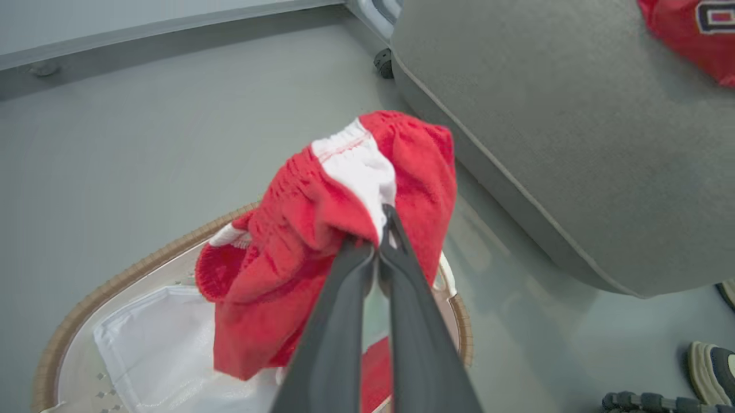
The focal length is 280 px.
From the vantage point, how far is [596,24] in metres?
0.276

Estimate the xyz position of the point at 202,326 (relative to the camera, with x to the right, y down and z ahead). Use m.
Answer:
(-0.166, 0.129, 0.275)

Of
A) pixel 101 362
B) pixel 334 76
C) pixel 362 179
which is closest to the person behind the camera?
pixel 362 179

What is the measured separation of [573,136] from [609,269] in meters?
0.190

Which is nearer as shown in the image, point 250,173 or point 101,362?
point 101,362

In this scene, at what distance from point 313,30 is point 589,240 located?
65.9cm

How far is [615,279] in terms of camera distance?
36.7 centimetres

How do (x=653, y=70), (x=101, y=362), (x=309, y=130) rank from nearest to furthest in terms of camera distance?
(x=101, y=362) → (x=653, y=70) → (x=309, y=130)

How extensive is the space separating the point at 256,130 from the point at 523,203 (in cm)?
43.9

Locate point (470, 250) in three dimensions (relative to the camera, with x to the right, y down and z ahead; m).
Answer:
(0.170, 0.090, 0.468)

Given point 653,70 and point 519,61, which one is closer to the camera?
point 653,70

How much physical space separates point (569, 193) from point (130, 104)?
65.5cm

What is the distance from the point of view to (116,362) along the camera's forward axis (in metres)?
0.207

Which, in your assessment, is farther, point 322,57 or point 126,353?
point 322,57

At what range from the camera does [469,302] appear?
425 millimetres

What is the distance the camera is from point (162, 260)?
217 millimetres

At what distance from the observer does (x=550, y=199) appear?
0.380 m

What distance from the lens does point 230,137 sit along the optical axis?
0.449m

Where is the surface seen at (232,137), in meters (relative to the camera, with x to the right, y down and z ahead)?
(-0.220, -0.095, 0.450)

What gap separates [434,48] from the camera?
407 mm

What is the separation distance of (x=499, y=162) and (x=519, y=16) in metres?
0.185

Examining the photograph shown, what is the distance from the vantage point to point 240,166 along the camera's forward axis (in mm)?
431

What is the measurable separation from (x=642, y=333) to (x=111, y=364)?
29.60 inches
